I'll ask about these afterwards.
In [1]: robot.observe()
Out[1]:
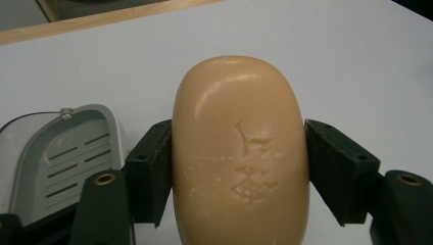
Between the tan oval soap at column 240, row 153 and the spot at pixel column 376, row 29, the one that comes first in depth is the tan oval soap at column 240, row 153.
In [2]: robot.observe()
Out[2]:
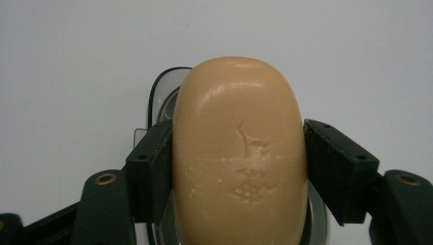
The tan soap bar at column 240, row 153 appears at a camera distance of 8.1 centimeters.
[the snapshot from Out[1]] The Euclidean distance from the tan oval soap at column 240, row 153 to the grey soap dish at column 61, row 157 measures 17.2 centimeters.
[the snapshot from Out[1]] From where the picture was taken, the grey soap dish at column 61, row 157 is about 18.3 centimeters away.
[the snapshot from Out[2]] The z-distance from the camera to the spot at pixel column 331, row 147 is 7.8 centimeters.
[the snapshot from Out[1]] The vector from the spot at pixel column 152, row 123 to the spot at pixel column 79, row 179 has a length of 9.3 centimeters.
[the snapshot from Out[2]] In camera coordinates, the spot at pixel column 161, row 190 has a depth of 7.7 centimeters.
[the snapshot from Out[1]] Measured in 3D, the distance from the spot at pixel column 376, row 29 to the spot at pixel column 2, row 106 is 55.5 centimeters.
